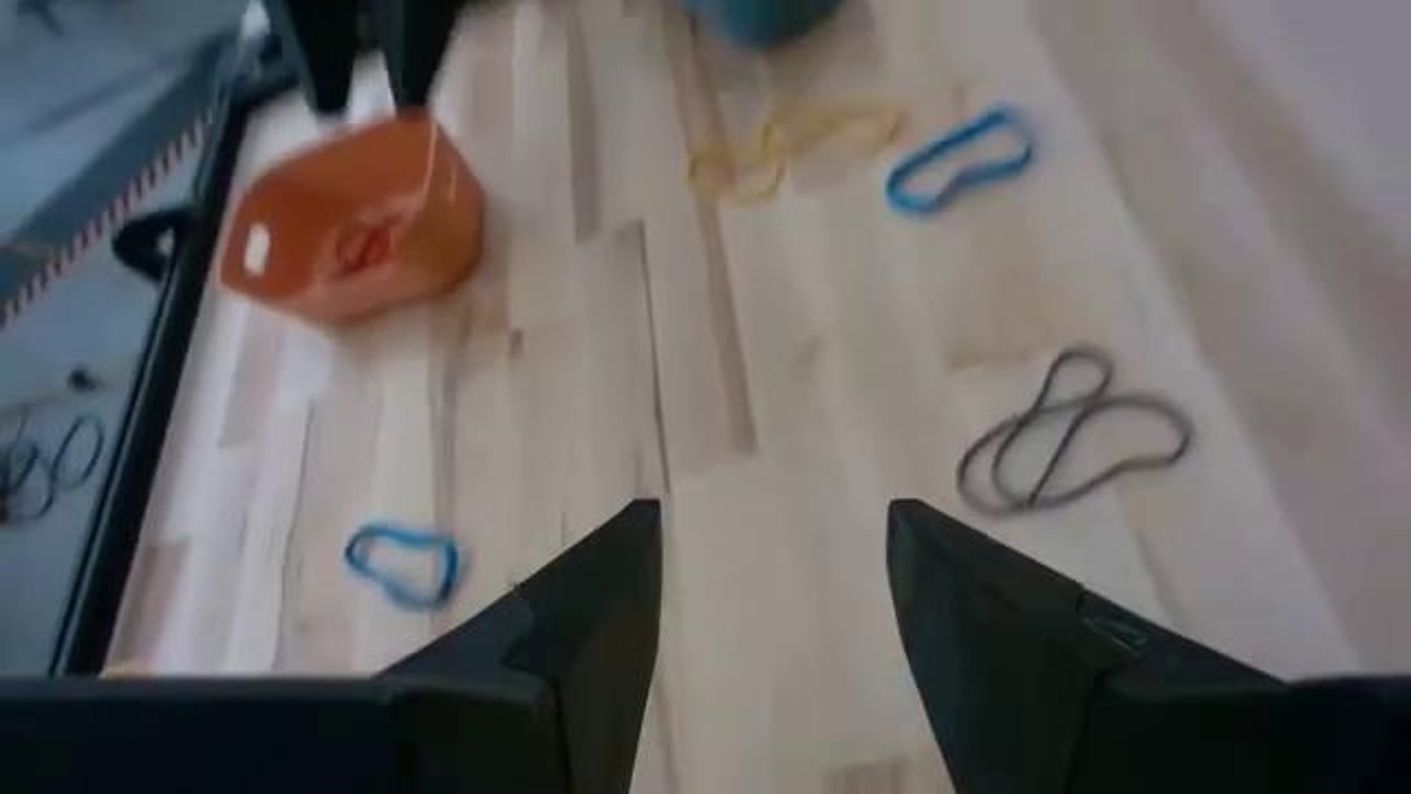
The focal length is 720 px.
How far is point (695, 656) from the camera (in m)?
0.291
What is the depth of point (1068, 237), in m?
0.308
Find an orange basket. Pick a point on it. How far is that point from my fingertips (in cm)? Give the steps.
Where the fingertips would meet: pixel (777, 528), depth ≈ 11.0 cm
Orange basket: pixel (360, 219), depth ≈ 48.5 cm
Ahead = object depth - fingertip depth = 48.5 - 11.0 = 37.5 cm
Right of the fingertips ≈ -25.0 cm
Down from the fingertips ≈ -14.5 cm
Straight-line distance = √(ahead² + right² + down²) = √(37.5² + (-25.0)² + (-14.5)²) = 47.3 cm
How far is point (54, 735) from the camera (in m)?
0.036
